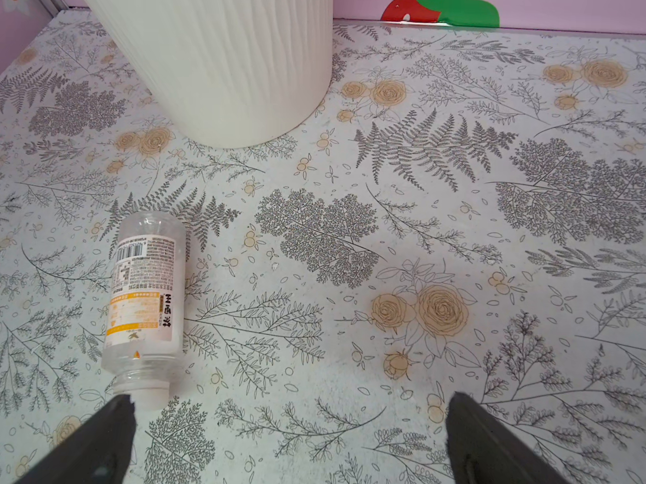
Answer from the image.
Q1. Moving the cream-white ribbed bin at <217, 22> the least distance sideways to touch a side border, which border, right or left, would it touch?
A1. Left

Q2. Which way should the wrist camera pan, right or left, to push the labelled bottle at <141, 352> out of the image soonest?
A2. Right

